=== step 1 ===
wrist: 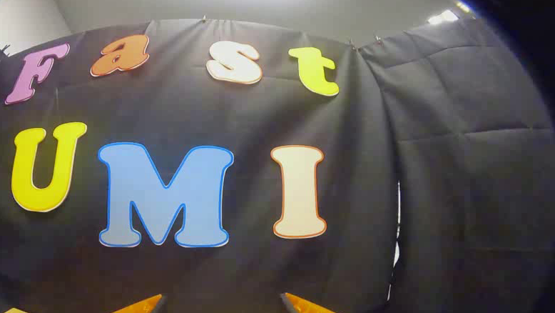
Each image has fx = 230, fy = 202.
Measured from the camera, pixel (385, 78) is 863 mm away.
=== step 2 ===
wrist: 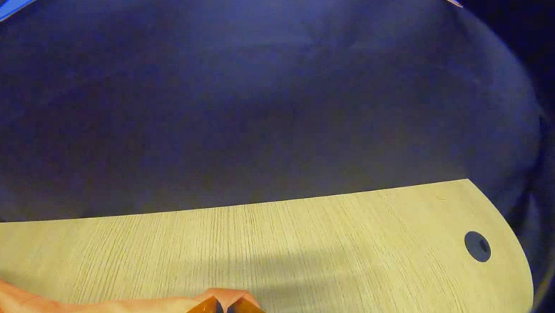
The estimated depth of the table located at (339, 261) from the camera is 191 mm.
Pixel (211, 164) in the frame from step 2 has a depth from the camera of 231 mm.
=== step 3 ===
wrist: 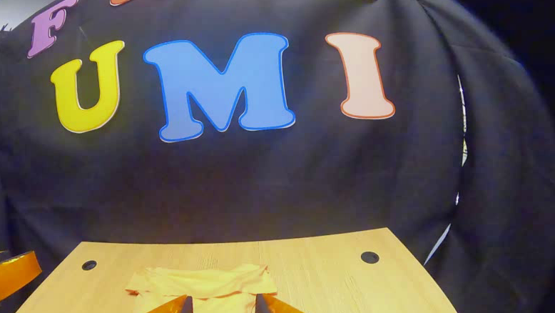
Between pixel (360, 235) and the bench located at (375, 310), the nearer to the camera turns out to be the bench located at (375, 310).
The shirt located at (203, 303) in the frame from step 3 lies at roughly 356 mm from the camera.
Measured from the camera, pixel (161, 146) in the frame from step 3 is 546 mm away.
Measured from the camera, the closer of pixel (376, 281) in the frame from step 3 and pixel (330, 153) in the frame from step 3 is pixel (376, 281) in the frame from step 3.
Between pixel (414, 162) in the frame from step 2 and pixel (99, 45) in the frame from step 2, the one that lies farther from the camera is pixel (414, 162) in the frame from step 2.
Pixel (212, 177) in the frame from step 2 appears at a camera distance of 239 mm.
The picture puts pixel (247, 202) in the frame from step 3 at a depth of 612 mm.
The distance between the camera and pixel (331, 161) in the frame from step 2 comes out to 258 mm.
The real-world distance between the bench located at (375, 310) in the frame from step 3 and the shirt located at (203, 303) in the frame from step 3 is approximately 370 mm.
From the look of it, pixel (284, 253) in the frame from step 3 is 587 mm from the camera.
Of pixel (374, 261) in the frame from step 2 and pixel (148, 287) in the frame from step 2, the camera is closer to pixel (148, 287) in the frame from step 2.
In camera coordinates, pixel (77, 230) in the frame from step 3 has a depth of 519 mm.
